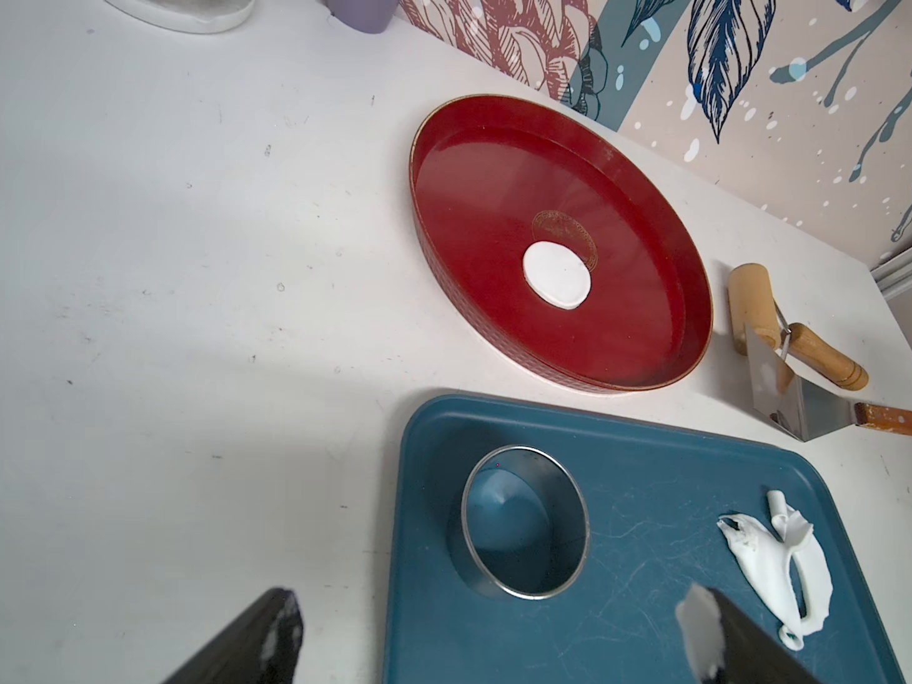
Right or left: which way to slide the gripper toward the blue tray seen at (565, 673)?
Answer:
Right
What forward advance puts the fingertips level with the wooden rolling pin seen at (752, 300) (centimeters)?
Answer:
Approximately 34.7 centimeters
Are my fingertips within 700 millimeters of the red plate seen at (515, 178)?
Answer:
Yes
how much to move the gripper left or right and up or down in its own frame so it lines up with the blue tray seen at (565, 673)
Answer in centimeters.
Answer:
3.6 centimeters to the right, 14.6 centimeters down
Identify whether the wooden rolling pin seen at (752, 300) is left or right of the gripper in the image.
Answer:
Right
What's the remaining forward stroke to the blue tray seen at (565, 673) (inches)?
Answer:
Approximately 2.6 inches
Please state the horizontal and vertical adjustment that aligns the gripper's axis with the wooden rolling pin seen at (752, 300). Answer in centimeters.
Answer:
26.0 centimeters to the right, 5.0 centimeters down
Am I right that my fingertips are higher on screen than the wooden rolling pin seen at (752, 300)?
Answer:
No
